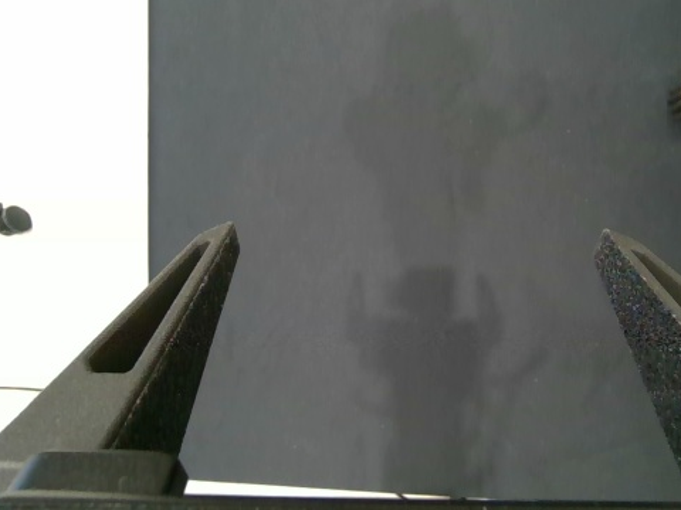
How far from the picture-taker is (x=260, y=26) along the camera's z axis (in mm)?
430

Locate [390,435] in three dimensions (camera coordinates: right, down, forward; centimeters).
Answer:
(4.6, 16.2, 40.8)

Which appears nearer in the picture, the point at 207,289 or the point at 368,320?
the point at 207,289

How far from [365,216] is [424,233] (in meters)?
0.055

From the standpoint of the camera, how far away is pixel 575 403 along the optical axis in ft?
1.241

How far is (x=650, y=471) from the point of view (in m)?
0.366

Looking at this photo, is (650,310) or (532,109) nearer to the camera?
(650,310)

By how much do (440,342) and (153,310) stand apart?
0.336m

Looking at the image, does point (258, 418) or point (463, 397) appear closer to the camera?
point (463, 397)

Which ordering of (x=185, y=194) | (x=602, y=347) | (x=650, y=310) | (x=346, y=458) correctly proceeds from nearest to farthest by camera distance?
(x=650, y=310) → (x=602, y=347) → (x=346, y=458) → (x=185, y=194)

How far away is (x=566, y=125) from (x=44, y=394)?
1.342ft

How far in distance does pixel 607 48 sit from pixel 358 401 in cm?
37.7

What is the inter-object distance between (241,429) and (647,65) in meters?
0.482

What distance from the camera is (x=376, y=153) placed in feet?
1.347

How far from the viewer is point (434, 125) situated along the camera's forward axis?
1.315 feet

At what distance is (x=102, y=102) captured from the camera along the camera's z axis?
462 millimetres

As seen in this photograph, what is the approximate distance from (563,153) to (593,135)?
2.9 cm

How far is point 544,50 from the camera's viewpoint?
0.383m

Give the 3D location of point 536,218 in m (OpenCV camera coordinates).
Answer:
(0.170, -0.031, 0.385)

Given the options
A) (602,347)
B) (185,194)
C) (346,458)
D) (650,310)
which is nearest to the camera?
(650,310)

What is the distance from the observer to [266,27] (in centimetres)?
42.9

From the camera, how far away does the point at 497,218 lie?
391 millimetres

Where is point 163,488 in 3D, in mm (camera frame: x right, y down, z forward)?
(-24, 32, 64)
